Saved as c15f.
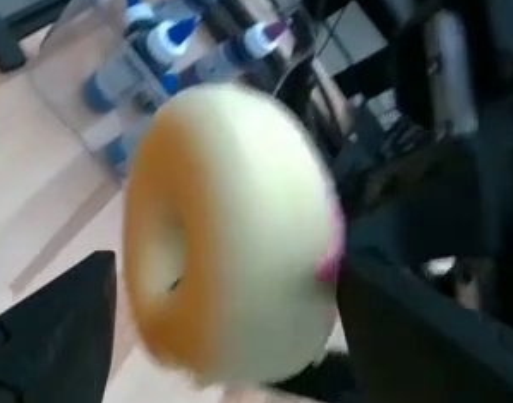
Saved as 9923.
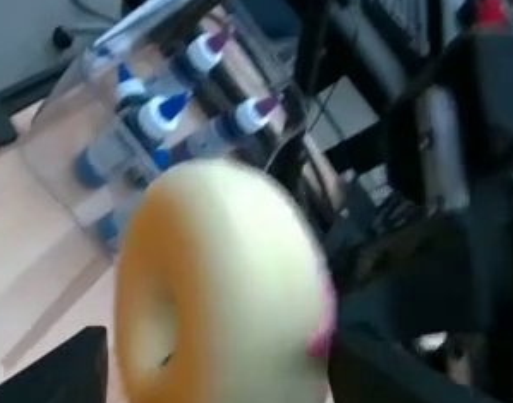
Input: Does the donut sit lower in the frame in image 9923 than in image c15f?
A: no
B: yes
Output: B
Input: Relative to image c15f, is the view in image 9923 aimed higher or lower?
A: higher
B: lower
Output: A
